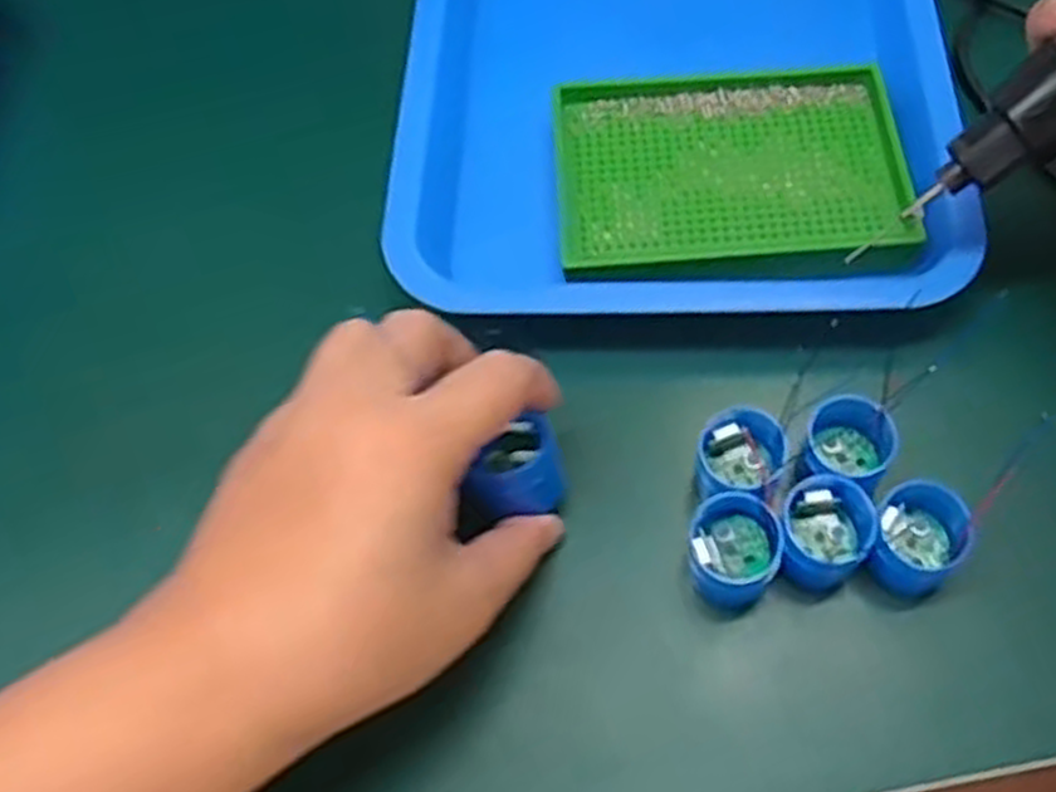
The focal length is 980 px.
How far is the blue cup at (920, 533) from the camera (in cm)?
32.1
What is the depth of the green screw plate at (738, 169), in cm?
39.3
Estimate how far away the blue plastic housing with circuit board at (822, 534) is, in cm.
32.1
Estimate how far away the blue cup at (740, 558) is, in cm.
32.1
